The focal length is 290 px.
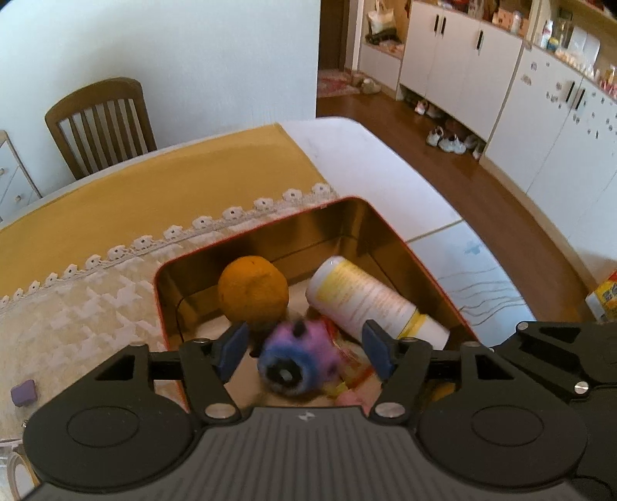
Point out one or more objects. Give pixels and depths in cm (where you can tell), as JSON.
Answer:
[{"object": "cream lace cloth", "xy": [77, 308]}, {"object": "orange-red tin", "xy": [386, 230], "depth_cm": 22.0}, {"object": "yellow tablecloth", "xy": [154, 192], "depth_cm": 32.2}, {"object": "small purple block", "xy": [24, 392]}]

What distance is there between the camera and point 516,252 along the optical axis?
4.070ft

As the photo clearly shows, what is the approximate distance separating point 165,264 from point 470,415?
0.198 metres

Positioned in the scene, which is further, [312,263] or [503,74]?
[503,74]

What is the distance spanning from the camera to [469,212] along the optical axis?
4.566 feet

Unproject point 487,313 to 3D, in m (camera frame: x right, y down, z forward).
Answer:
(0.181, 0.056, 0.242)

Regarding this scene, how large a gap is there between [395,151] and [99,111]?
1.628 m

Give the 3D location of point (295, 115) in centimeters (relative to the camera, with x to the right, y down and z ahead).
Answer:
(-4.7, -62.1, 115.9)

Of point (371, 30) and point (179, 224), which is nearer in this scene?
point (179, 224)

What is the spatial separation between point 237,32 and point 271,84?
0.274 metres

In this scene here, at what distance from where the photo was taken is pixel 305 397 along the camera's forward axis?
0.197 meters

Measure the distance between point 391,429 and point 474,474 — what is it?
0.070 feet

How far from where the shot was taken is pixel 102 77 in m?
0.648

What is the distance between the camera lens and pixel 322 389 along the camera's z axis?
0.626ft

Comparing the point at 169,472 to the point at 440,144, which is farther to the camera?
the point at 440,144

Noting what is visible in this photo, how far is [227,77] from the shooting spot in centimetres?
89.2

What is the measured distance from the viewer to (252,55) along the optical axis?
0.861 meters

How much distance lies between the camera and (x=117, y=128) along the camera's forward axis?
768 mm
